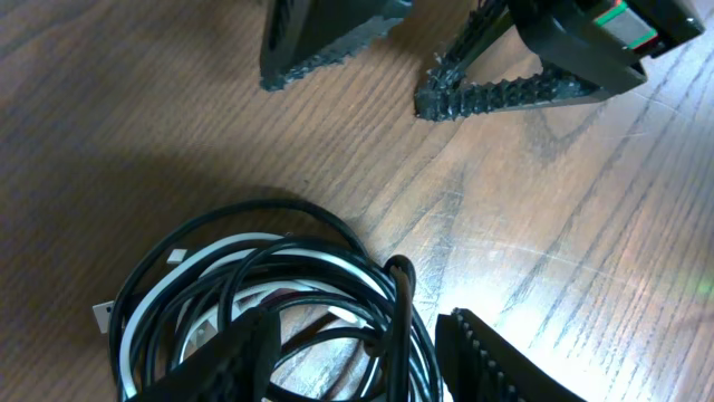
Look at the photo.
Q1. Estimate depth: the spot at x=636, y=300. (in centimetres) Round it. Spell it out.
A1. Nineteen centimetres.

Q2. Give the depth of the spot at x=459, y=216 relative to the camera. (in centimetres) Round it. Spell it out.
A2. Eighteen centimetres.

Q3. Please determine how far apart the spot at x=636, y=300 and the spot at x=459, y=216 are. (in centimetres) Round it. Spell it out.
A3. Eleven centimetres.

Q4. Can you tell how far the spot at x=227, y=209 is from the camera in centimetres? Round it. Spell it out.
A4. Sixteen centimetres.

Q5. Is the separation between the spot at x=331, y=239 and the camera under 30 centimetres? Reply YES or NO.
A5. YES.

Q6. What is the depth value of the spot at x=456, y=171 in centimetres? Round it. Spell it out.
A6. Eighteen centimetres.

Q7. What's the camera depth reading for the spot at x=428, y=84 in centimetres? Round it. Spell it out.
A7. Eighteen centimetres.

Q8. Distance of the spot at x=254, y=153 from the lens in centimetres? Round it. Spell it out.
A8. Seventeen centimetres.

